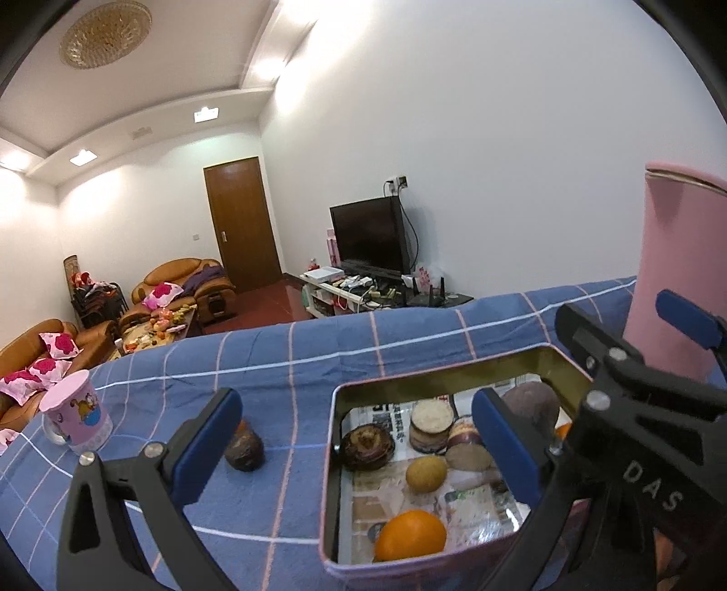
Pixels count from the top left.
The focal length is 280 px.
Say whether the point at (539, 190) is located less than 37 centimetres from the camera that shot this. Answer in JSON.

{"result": false}

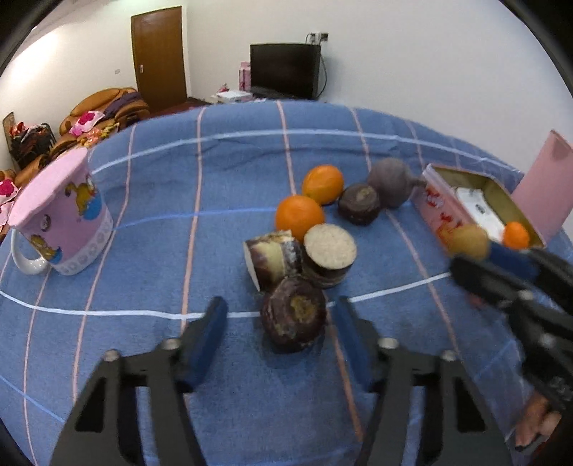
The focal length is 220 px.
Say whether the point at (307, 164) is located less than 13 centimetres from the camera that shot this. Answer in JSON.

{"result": false}

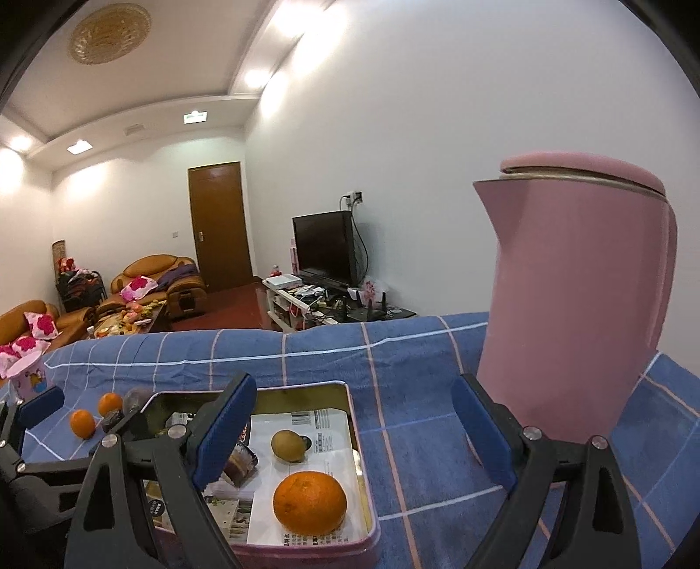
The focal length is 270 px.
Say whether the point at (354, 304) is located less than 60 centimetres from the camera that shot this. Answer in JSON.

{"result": false}

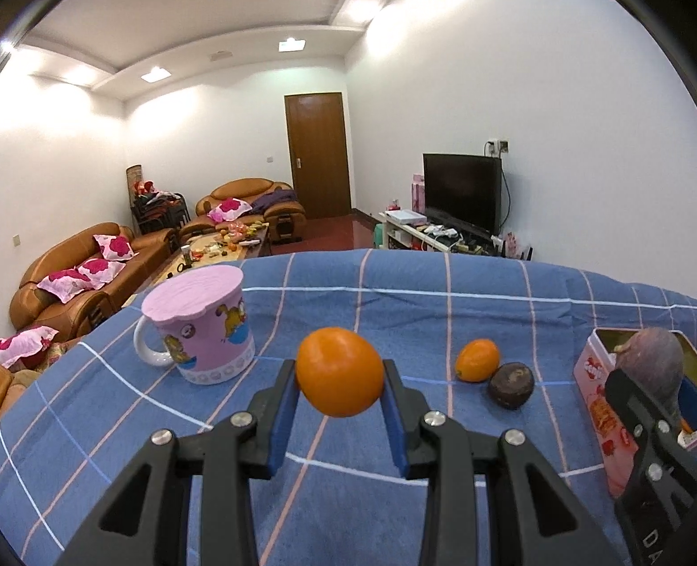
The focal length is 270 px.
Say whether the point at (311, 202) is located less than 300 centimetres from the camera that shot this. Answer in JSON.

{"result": false}

